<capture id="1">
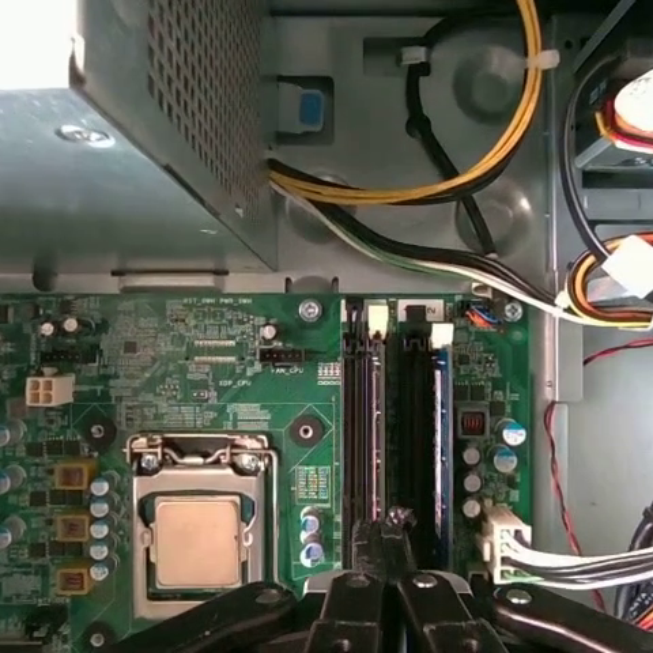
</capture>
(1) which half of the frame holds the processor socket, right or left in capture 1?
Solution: left
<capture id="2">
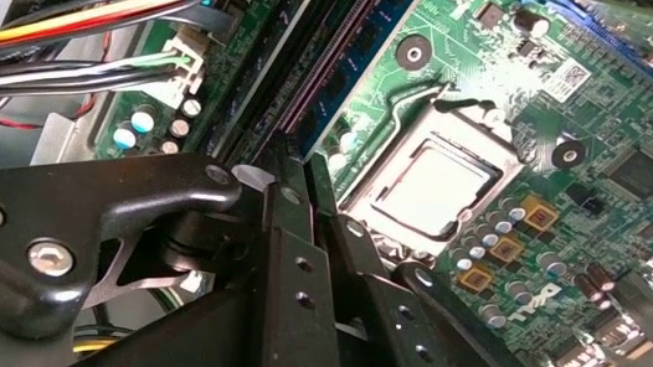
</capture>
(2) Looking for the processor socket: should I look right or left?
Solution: right
